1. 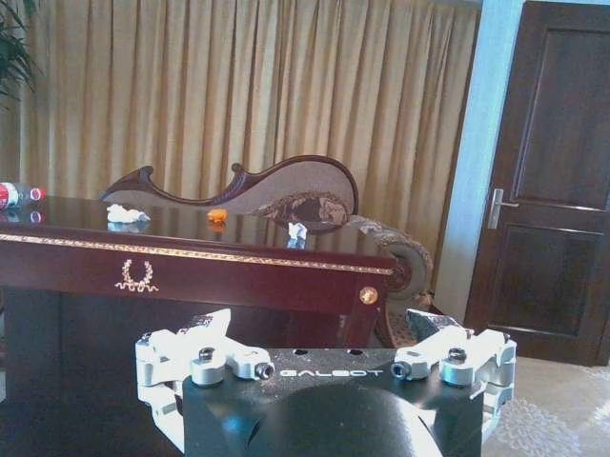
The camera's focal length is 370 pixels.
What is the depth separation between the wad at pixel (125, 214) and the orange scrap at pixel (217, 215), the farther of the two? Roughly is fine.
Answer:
Approx. 15 centimeters
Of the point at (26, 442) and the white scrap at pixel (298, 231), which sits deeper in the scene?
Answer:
The point at (26, 442)
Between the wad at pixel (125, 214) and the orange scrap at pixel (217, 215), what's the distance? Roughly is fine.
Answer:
Approx. 25 centimeters
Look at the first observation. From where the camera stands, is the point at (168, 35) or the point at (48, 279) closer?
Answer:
The point at (48, 279)
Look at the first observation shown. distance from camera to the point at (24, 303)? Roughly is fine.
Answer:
Approx. 123 centimeters
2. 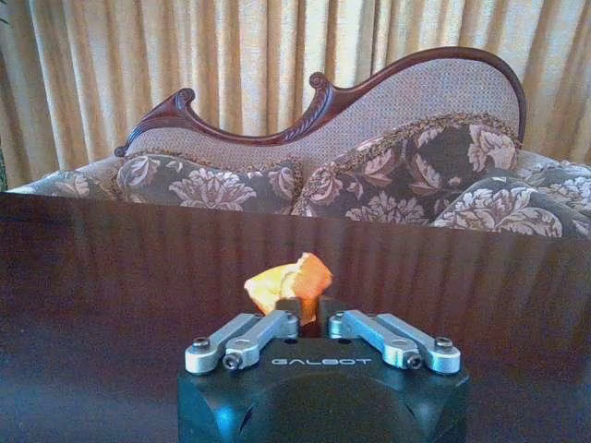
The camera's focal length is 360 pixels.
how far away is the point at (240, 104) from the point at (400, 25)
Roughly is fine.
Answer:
Approx. 93 centimeters
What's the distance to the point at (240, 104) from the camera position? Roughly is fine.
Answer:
Approx. 204 centimeters
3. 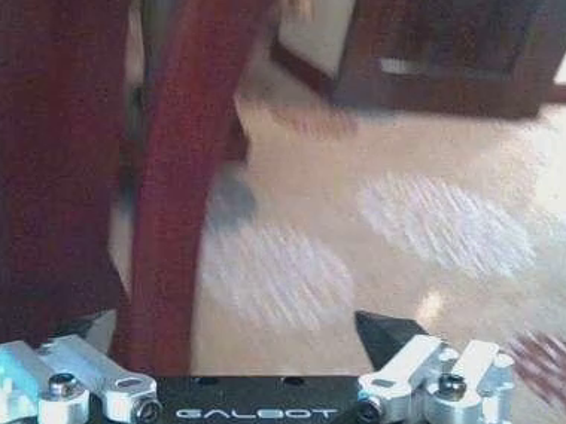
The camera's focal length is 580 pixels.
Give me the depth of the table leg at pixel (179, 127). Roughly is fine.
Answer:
Approx. 48 centimeters
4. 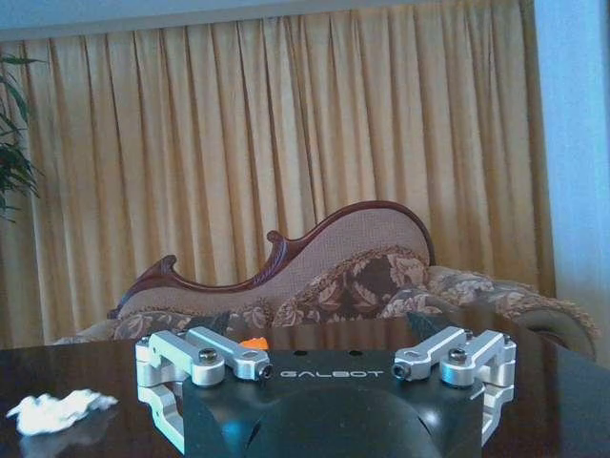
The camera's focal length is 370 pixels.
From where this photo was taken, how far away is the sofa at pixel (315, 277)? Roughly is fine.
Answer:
Approx. 185 centimeters
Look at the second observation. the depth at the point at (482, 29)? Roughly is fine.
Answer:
Approx. 175 centimeters
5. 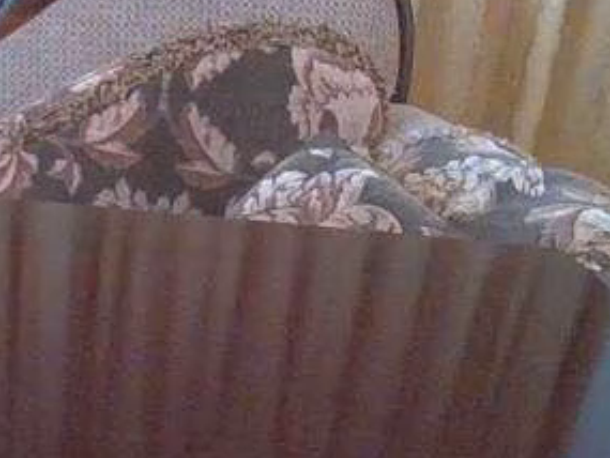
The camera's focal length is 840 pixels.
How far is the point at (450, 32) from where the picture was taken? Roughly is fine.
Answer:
Approx. 229 centimeters
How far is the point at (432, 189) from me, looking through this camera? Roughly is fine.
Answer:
Approx. 122 centimeters
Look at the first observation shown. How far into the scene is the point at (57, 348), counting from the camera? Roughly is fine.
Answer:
Approx. 128 centimeters
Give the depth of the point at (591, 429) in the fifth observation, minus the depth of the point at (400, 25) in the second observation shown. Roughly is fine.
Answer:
-146 centimeters
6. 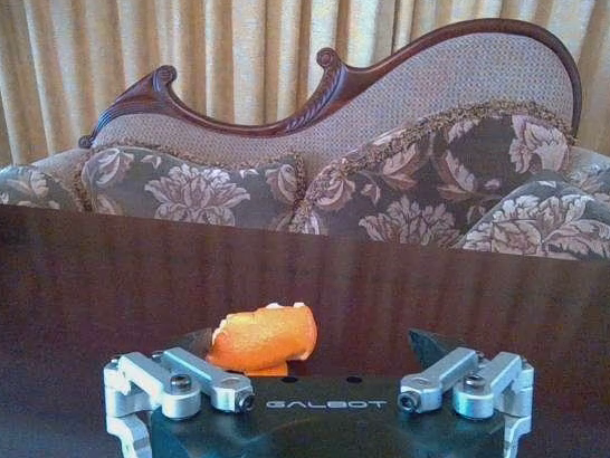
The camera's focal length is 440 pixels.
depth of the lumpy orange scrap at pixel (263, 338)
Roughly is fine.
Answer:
Approx. 20 centimeters
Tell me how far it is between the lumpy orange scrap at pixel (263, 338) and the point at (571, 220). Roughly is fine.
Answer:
Approx. 82 centimeters
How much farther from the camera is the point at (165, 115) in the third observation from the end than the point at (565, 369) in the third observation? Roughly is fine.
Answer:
129 centimeters
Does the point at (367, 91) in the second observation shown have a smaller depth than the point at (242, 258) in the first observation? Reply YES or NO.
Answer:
NO
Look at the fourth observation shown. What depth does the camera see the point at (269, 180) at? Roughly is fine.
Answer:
Approx. 242 centimeters
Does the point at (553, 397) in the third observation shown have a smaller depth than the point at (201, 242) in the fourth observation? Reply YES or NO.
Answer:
YES
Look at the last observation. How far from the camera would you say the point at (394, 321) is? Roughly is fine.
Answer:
Approx. 26 centimeters
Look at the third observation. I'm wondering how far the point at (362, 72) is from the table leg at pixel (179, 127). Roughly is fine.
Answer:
Approx. 167 centimeters
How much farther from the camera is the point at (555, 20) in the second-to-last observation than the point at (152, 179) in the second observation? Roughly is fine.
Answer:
95 centimeters
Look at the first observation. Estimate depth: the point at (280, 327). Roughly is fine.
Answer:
Approx. 133 centimeters
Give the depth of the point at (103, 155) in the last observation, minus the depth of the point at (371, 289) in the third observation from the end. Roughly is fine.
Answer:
-29 centimeters
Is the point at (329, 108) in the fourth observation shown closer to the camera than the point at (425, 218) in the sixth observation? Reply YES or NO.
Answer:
NO
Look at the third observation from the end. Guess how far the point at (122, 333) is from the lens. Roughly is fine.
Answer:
Approx. 164 centimeters
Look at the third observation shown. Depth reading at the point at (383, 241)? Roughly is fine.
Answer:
Approx. 140 centimeters
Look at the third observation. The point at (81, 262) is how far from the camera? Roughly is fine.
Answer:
Approx. 94 centimeters
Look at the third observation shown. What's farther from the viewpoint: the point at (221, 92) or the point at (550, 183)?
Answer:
The point at (550, 183)
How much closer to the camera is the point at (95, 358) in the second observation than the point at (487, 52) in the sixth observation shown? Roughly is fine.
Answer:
116 centimeters
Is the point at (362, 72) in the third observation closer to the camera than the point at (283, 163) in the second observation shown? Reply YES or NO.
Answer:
NO
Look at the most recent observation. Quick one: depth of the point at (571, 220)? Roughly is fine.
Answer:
Approx. 83 centimeters
